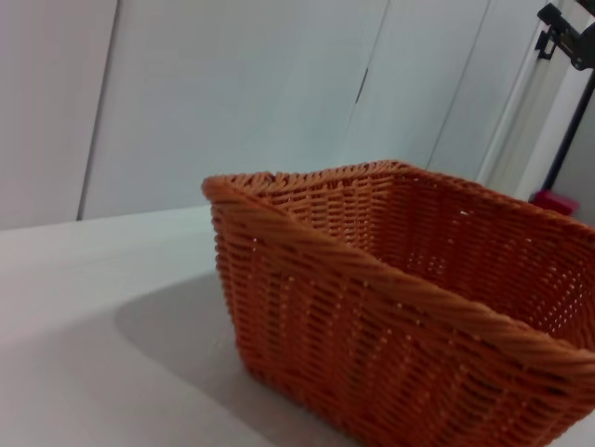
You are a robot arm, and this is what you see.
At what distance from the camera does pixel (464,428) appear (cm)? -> 22.6 cm
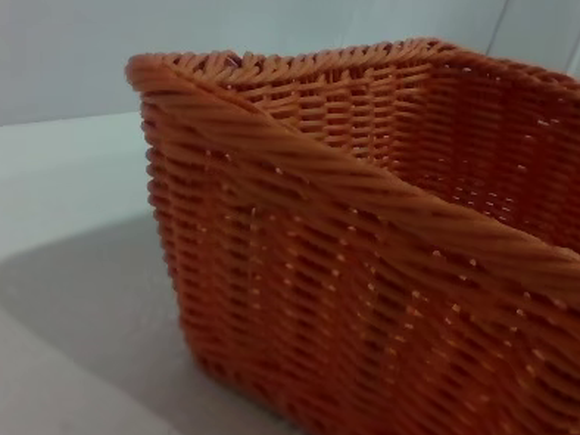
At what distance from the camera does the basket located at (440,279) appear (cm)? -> 22.3 cm
